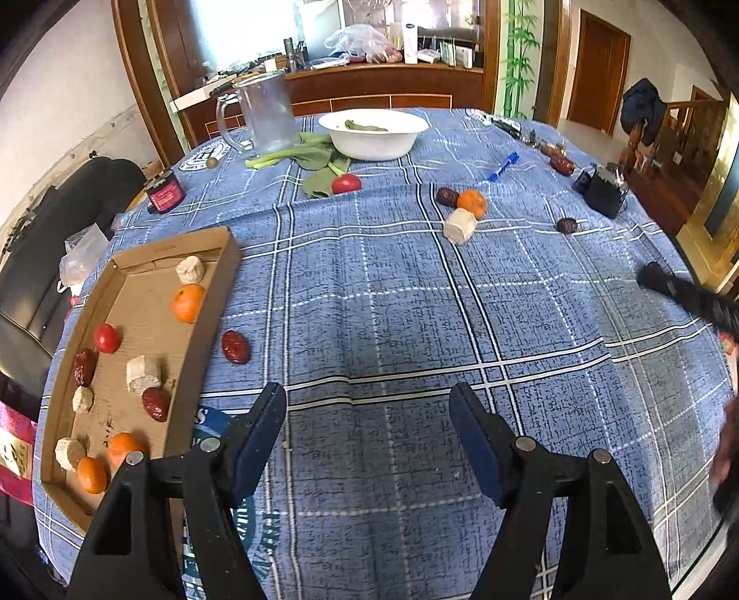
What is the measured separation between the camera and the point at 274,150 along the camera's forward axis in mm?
386

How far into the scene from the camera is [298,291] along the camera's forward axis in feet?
0.77

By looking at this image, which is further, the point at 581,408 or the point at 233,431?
the point at 581,408

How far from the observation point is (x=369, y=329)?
20.8 centimetres

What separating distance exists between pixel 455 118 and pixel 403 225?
377 millimetres

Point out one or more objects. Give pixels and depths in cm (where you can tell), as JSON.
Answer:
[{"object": "white bowl", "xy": [373, 135], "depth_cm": 30.0}, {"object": "glass pitcher", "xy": [266, 115]}, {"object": "small red jar", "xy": [164, 192], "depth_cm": 33.3}, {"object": "red date", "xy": [236, 347], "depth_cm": 19.3}, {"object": "cardboard tray", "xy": [203, 323], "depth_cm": 19.0}, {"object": "tomato", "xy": [107, 338]}]

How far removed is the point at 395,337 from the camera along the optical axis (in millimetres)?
202

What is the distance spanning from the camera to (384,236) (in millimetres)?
264

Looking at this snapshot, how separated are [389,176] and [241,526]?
38.1cm

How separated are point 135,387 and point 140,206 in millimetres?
407

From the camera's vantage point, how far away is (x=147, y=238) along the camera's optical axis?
12.31 inches

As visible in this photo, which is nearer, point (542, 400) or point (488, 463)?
point (488, 463)

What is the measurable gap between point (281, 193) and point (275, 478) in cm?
30.7

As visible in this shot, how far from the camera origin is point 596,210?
277 mm

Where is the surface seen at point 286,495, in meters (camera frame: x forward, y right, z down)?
(0.143, -0.050, 0.114)

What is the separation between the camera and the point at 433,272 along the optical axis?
235mm

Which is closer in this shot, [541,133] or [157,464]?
[157,464]

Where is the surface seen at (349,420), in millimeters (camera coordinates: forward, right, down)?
(169, -11, 69)
